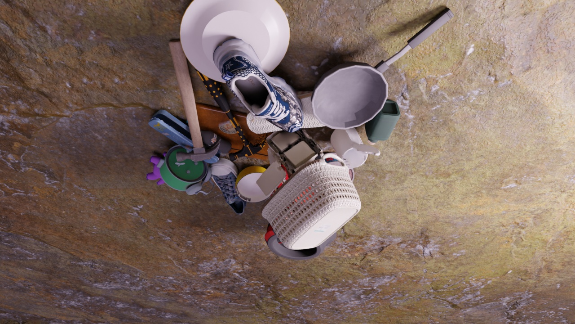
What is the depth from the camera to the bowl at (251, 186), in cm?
124.3
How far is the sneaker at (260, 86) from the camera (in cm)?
88.3
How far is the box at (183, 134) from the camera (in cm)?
110.6
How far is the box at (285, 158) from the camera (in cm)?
107.2
